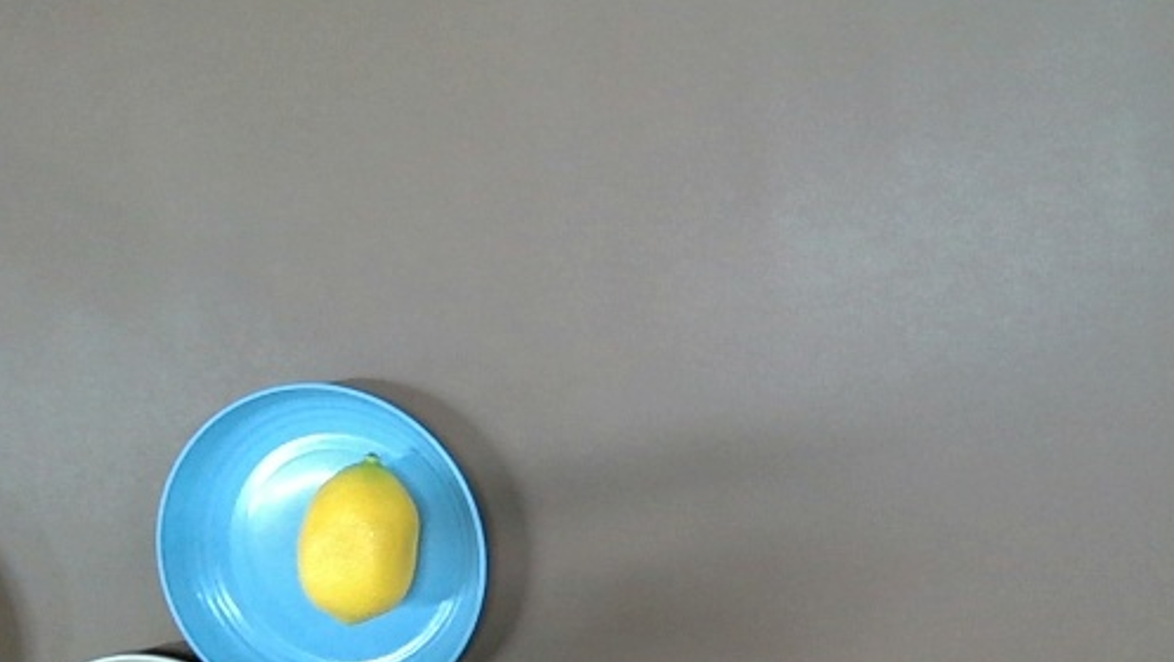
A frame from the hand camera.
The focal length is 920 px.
To retreat from the blue plate seen at (239, 488), should a gripper at the image's centre head right or left in the picture?

Right.

If a hook dragged the blue plate seen at (239, 488) horizontally until it lined up with the picture's centre, would it move left or right?

Right.

Does the lemon come after or before the image centre in a right-to-left scan?

After.

